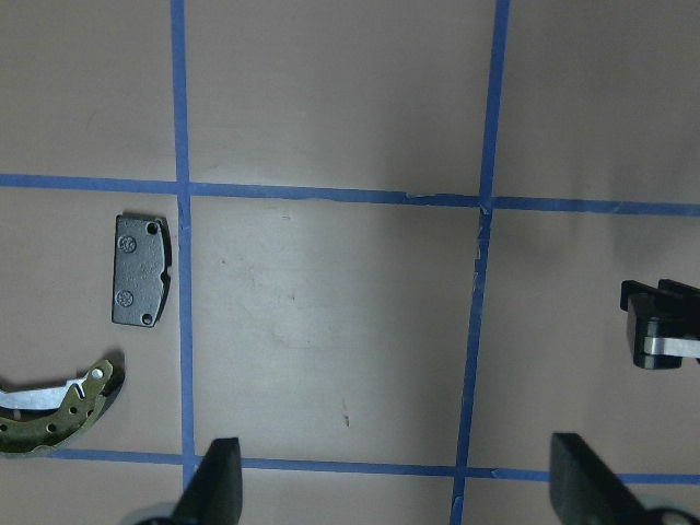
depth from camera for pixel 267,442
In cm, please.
44.6 cm
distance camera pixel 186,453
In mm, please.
449 mm
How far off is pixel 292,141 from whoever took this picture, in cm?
39.5 cm
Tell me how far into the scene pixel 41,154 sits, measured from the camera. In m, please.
0.398 m
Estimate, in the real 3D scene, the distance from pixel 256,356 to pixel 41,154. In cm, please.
23.4 cm
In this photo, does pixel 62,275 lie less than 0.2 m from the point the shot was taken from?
nope
